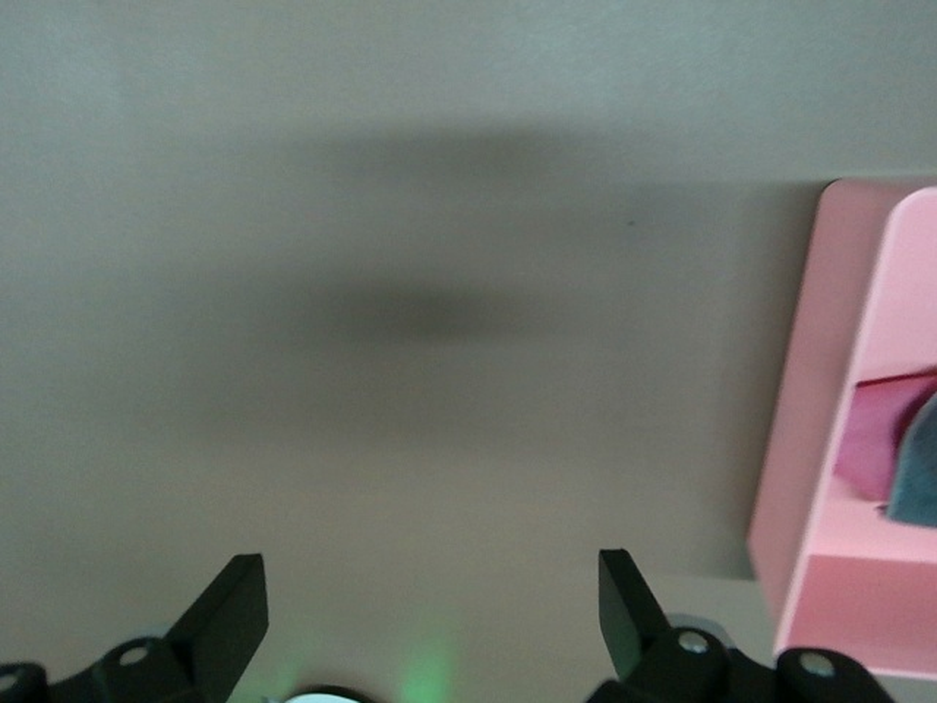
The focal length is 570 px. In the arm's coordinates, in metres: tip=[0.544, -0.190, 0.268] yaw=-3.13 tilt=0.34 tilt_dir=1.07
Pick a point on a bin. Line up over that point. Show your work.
Bin: pixel (820, 440)
Spot straight below the gripper: (516, 285)
Error right in the picture ≈ 0.193 m
Error up in the picture ≈ -0.067 m
Picture right, in the arm's axes = (cos(yaw), sin(yaw)) = (cos(-3.13), sin(-3.13)) = (-1.000, -0.012)
Picture up, in the arm's axes = (-sin(yaw), cos(yaw)) = (0.012, -1.000)
Move = error right × picture right + error up × picture up = 0.193 × (-1.000, -0.012) + (-0.067) × (0.012, -1.000) = (-0.194, 0.065) m
Goal = tip + move = (0.544, -0.190) + (-0.194, 0.065) = (0.350, -0.125) m
Distance to move = √((-0.194)² + 0.065²) = 0.205 m
Lined up already (within 0.02 m)? 0.205 ≥ 0.02, so no
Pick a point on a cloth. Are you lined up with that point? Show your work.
Cloth: pixel (886, 447)
Spot straight below the gripper: (516, 285)
Error right in the picture ≈ 0.259 m
Error up in the picture ≈ -0.096 m
Picture right, in the arm's axes = (cos(yaw), sin(yaw)) = (cos(-3.13), sin(-3.13)) = (-1.000, -0.012)
Picture up, in the arm's axes = (-sin(yaw), cos(yaw)) = (0.012, -1.000)
Move = error right × picture right + error up × picture up = 0.259 × (-1.000, -0.012) + (-0.096) × (0.012, -1.000) = (-0.260, 0.093) m
Goal = tip + move = (0.544, -0.190) + (-0.260, 0.093) = (0.284, -0.097) m
Distance to move = √((-0.260)² + 0.093²) = 0.276 m
Lined up (within 0.02 m)? 0.276 ≥ 0.02, so no
